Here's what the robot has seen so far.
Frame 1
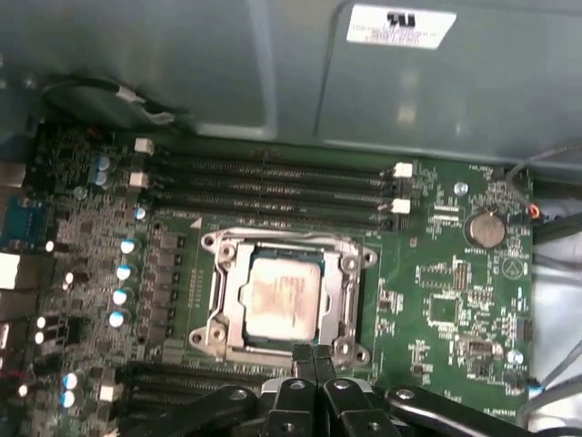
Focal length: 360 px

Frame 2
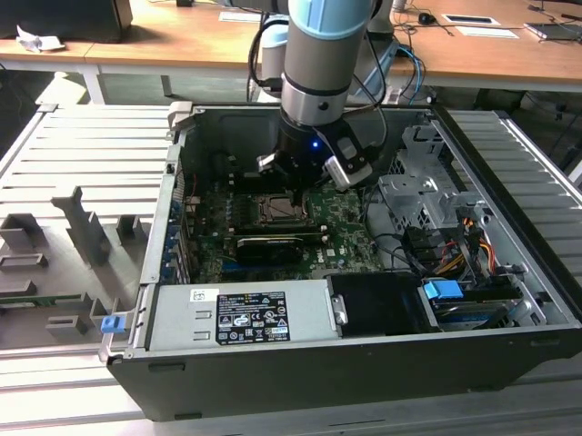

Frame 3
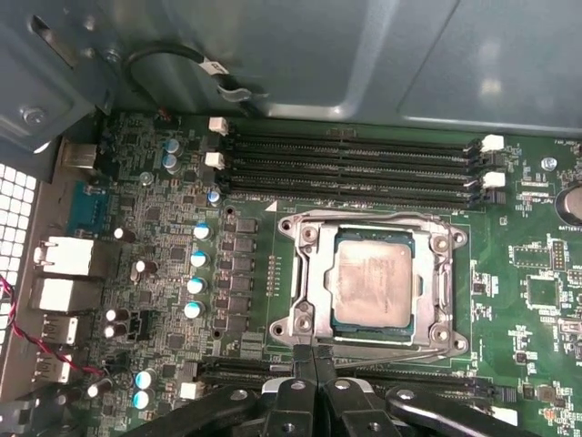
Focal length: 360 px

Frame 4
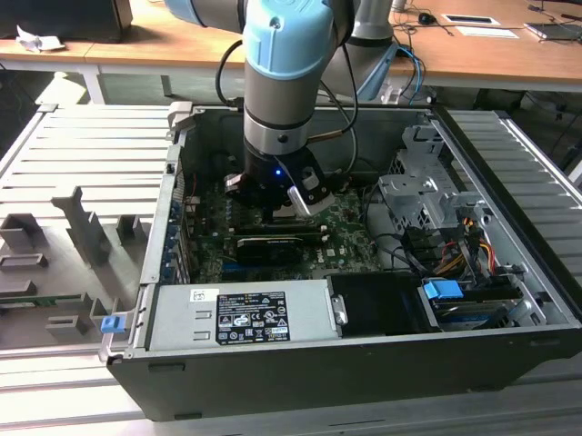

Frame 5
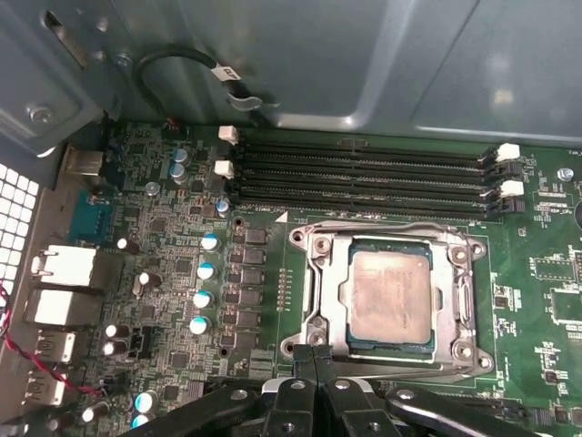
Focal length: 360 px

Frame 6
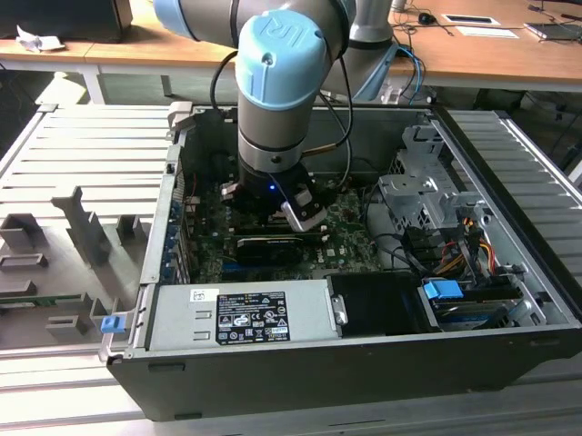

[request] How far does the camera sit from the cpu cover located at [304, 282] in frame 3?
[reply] The camera is 18.8cm from the cpu cover located at [304, 282] in frame 3.
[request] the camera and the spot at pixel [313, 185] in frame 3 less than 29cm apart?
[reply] Yes.
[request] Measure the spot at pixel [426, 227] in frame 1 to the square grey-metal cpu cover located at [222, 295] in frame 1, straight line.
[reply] Approximately 12.5cm.
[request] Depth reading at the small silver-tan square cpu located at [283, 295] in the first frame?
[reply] Close to 20.0cm.
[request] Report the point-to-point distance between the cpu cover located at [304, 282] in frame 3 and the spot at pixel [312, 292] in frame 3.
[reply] Best guess: 0.7cm.
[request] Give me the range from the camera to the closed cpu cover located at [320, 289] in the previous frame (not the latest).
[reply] Roughly 17.9cm.
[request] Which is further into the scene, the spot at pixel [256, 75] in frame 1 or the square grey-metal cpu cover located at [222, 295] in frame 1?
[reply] Farther: the square grey-metal cpu cover located at [222, 295] in frame 1
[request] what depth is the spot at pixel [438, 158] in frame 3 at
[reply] Maybe 20.3cm.
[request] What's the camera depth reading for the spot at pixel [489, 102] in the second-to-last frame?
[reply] Approximately 17.3cm.
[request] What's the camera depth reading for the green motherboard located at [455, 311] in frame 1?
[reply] Roughly 20.7cm.
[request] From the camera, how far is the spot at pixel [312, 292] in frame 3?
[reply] Estimated at 18.6cm.
